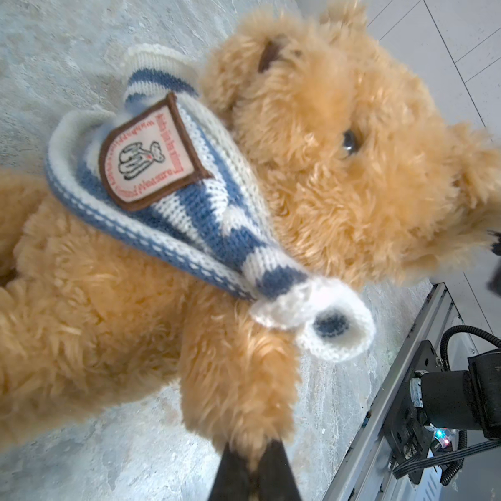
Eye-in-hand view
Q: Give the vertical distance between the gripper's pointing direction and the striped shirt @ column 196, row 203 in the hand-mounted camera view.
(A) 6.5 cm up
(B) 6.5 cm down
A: (A)
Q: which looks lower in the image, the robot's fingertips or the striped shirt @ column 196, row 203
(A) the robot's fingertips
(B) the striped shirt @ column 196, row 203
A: (A)
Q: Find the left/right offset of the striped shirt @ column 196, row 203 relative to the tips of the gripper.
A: 1.6 cm left
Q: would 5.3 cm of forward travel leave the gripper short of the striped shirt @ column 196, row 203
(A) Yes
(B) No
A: (B)
